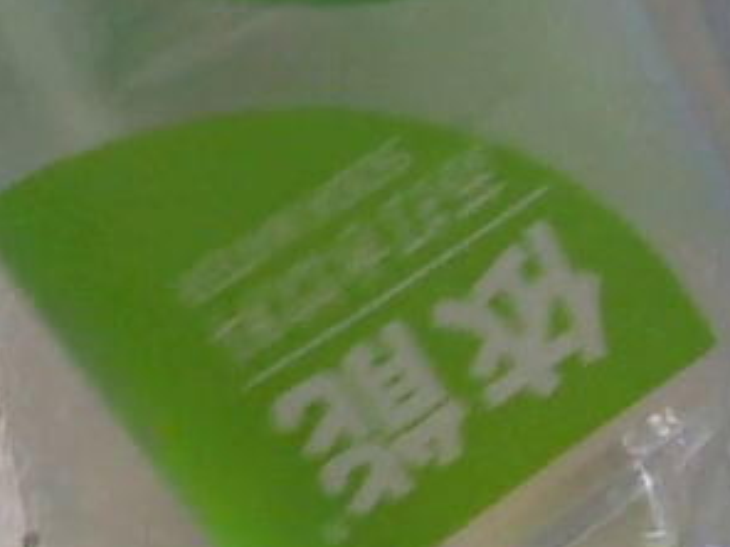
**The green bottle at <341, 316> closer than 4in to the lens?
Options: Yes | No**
Yes

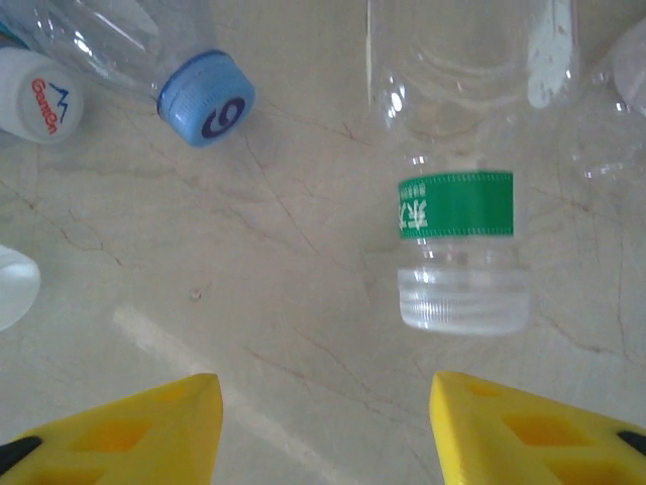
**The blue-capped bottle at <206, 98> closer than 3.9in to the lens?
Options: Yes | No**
No

